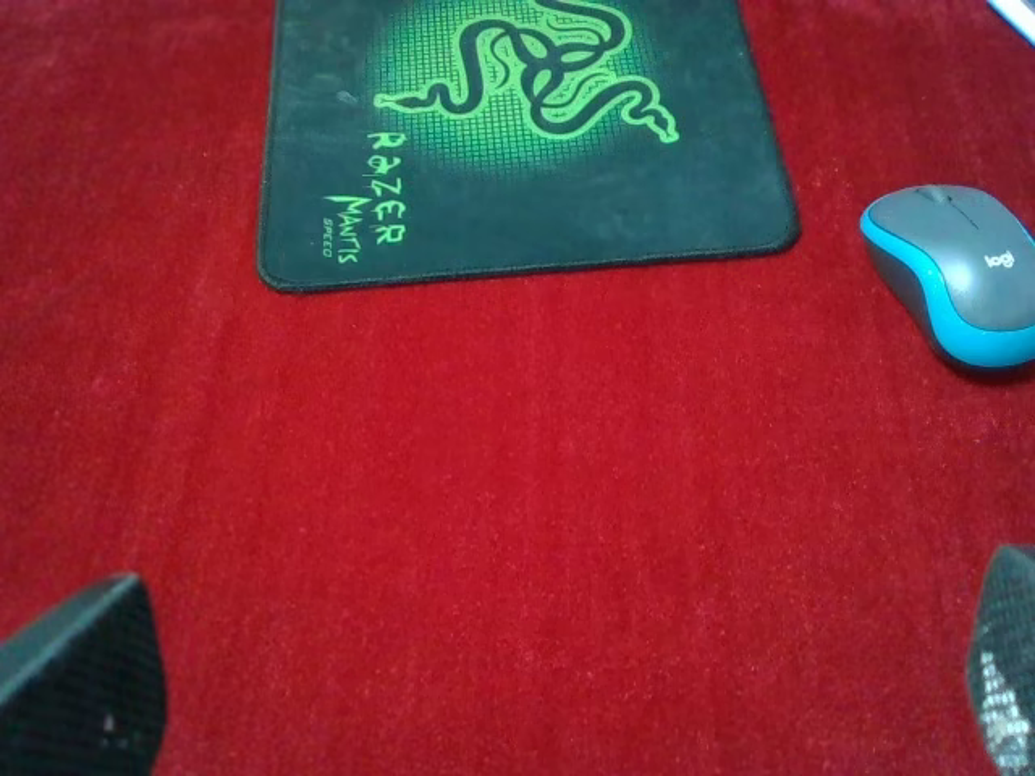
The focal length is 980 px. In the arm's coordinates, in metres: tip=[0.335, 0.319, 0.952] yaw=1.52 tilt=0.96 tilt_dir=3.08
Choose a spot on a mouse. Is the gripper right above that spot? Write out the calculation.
Mouse: pixel (963, 275)
Where the gripper would land: below the picture
Offset right in the picture ≈ 0.168 m
Offset up in the picture ≈ 0.200 m
Picture right, in the arm's axes = (cos(yaw), sin(yaw)) = (cos(1.52), sin(1.52)) = (0.051, 0.999)
Picture up, in the arm's axes = (-sin(yaw), cos(yaw)) = (-0.999, 0.051)
Move = offset right × picture right + offset up × picture up = 0.168 × (0.051, 0.999) + 0.200 × (-0.999, 0.051) = (-0.191, 0.178) m
Target = tip + move = (0.335, 0.319) + (-0.191, 0.178) = (0.144, 0.497) m
Distance to move = √((-0.191)² + 0.178²) = 0.261 m
Lined up (within 0.02 m)? 0.261 ≥ 0.02, so no
